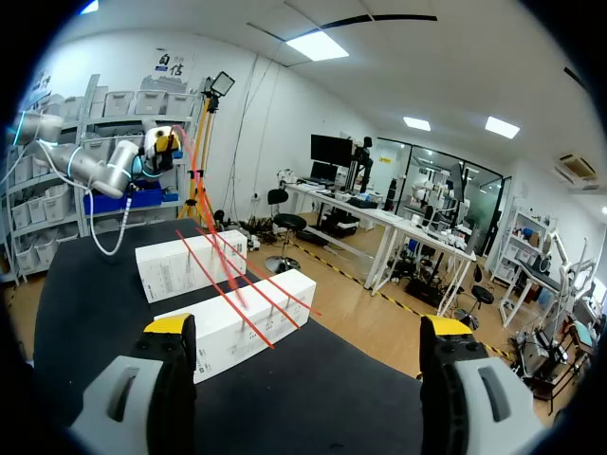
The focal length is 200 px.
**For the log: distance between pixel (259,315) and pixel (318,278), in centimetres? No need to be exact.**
177 cm

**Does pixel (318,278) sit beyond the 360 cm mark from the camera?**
no

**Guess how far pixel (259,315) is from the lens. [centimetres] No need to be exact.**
27 cm

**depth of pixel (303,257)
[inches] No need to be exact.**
94 in

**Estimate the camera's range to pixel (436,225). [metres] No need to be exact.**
2.43 m

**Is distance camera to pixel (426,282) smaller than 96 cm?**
no

